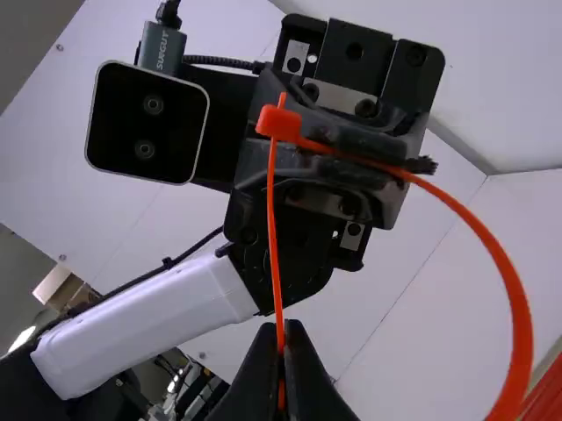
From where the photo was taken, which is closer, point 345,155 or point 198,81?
point 345,155

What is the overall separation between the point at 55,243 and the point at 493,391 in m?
0.880

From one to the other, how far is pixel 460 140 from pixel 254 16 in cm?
55.8

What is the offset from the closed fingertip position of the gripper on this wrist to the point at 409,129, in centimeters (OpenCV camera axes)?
(4.1, -6.2, 1.6)

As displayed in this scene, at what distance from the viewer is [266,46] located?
0.780 metres

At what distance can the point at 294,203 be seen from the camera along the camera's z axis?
0.134 meters

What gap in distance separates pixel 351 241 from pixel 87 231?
785mm

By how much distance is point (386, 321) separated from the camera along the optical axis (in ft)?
2.590

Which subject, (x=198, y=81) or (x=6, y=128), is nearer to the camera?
(x=198, y=81)

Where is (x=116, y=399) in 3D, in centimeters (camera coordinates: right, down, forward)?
(-15.0, 16.8, 30.8)

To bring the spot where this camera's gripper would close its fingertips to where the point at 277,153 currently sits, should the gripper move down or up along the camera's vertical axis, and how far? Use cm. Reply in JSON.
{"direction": "up", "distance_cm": 5.2}

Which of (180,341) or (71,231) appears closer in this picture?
(180,341)

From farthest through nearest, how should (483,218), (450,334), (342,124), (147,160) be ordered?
(483,218) > (450,334) > (147,160) > (342,124)

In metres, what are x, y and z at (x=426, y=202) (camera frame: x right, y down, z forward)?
(0.341, -0.029, 0.811)

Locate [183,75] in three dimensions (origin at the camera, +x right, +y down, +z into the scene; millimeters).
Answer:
(-42, -60, 147)

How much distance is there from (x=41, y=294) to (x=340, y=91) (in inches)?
125.42

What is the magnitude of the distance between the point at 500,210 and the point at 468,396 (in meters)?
0.380

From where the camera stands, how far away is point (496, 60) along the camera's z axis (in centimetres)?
55.0

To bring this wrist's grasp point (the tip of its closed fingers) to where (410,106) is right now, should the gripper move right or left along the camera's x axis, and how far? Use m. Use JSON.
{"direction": "right", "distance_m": 0.048}

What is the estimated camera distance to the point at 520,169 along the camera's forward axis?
745mm

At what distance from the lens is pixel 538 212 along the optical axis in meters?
0.595

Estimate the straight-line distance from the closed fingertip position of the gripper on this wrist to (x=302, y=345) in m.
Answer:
0.020

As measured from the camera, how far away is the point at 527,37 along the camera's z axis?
481 mm

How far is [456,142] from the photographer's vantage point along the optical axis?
809 millimetres

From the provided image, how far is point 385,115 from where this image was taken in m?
0.123

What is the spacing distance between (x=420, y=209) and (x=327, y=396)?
0.819 metres

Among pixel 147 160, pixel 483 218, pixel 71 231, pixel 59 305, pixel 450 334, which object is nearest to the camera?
pixel 147 160
